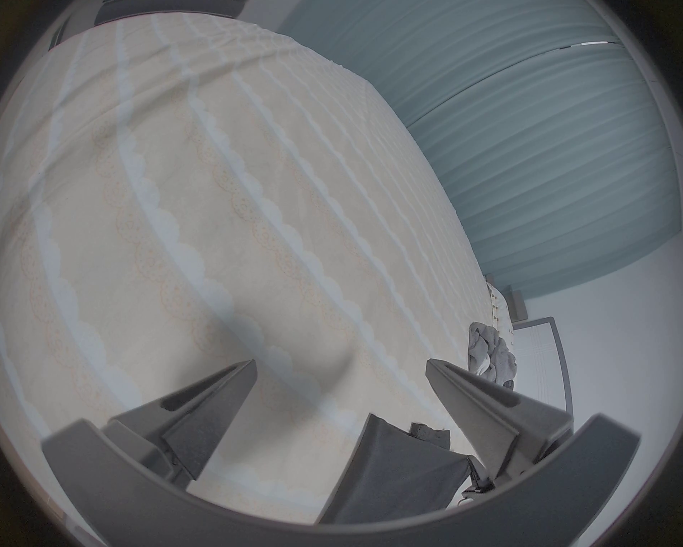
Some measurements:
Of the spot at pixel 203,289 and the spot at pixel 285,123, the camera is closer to the spot at pixel 203,289.
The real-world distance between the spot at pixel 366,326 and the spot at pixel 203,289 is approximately 14.6 centimetres.
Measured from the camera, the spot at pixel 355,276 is 19.4 centimetres away.
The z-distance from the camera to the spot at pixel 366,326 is 18.4 centimetres.
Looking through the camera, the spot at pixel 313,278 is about 15.7 centimetres away.
